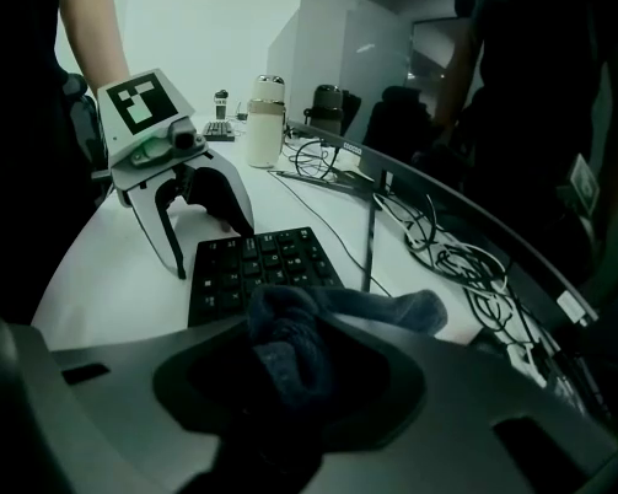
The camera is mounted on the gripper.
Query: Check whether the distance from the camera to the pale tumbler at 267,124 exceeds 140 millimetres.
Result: Yes
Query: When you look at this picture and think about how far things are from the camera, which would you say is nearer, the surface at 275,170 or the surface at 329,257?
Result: The surface at 329,257
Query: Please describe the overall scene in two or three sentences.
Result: A white desk is seen through a wide-angle camera, with a dark blue cloth-like item at the gripper in the foreground and a black keypad or keyboard just beyond it. Another handheld gripper bearing a black-and-white square marker stands over the keys on the left, near a person's arm. A pale bottle, a monitor and a tangle of cables occupy the rest of the desk.
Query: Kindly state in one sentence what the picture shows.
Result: The picture shows a gripper's view of a cluttered white desk on which a second gripper, a black key-covered device, a pale bottle, a monitor and loose cables can be seen.
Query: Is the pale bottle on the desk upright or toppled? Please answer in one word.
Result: Upright
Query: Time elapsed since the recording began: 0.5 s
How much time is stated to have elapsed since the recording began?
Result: 0.5 seconds
